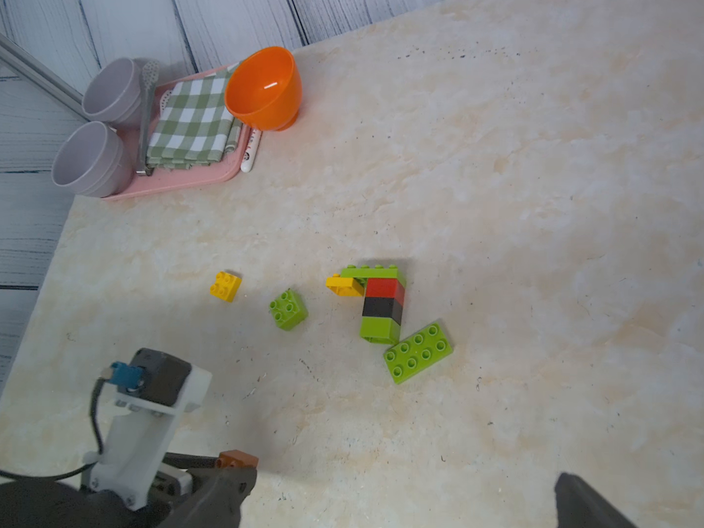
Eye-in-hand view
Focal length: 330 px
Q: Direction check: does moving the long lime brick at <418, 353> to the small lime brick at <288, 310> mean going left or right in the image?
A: Left.
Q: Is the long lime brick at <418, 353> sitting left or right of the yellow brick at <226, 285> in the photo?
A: Right.
